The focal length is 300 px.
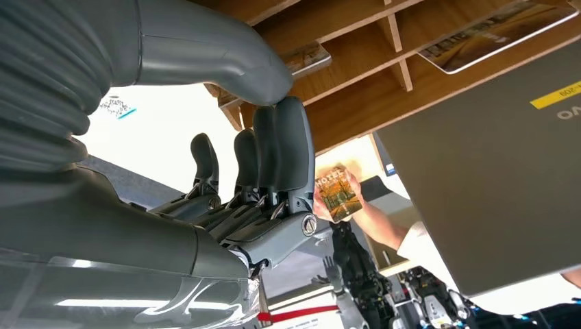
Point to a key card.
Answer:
(308, 57)

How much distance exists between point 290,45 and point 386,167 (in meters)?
0.461

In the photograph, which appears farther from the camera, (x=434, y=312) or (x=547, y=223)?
(x=434, y=312)

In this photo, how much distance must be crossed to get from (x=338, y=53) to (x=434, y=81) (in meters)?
0.060

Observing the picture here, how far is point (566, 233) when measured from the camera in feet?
0.709

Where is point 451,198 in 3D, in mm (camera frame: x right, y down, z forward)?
(149, 28, 269)

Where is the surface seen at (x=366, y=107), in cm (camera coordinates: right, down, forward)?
(4.9, -3.8, 18.7)

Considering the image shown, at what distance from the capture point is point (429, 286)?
388.5cm

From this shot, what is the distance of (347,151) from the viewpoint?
497 millimetres

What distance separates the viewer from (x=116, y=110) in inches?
10.93

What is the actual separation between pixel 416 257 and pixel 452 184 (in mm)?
515

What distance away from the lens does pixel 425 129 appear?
1.075ft

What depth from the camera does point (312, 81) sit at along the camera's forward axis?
16.9 cm

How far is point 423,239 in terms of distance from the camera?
708mm

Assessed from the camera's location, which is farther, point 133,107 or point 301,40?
point 133,107

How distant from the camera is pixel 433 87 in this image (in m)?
0.176

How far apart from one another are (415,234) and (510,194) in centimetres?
50.8

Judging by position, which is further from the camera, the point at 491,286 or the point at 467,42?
the point at 491,286
